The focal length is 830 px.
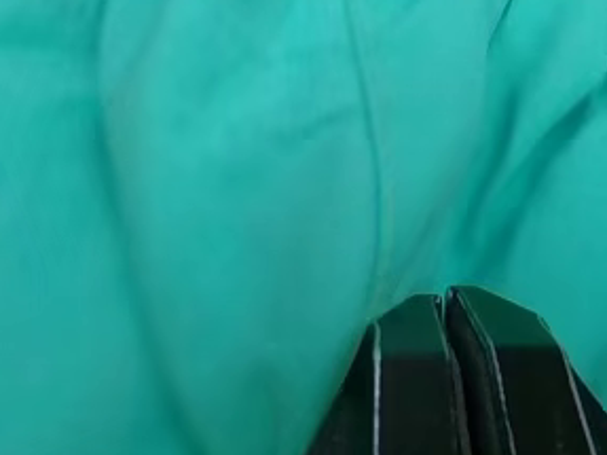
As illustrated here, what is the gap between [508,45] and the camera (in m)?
0.117

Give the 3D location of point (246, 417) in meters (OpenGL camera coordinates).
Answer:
(-0.005, -0.018, -0.080)

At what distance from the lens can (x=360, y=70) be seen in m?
0.101

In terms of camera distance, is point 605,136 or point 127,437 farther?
point 605,136

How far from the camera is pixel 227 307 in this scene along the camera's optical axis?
0.084 meters

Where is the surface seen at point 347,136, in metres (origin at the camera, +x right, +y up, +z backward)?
(0.005, 0.011, -0.096)

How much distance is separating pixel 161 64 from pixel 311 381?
1.58 inches

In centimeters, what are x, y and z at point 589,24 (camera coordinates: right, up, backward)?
(4.2, 3.0, -11.9)

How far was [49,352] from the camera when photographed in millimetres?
84

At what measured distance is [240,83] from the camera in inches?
3.86

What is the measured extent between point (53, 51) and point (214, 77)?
0.024 metres

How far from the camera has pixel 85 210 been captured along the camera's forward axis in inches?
3.68

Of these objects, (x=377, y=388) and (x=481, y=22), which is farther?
(x=481, y=22)

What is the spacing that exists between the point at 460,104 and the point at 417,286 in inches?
0.96

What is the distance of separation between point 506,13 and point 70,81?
0.061 m

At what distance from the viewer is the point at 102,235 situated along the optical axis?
0.301 feet

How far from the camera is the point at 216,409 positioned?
0.080 metres

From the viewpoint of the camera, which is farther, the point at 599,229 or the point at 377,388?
the point at 599,229

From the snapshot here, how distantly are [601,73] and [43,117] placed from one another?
0.076 m

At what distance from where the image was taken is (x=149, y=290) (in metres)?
0.084
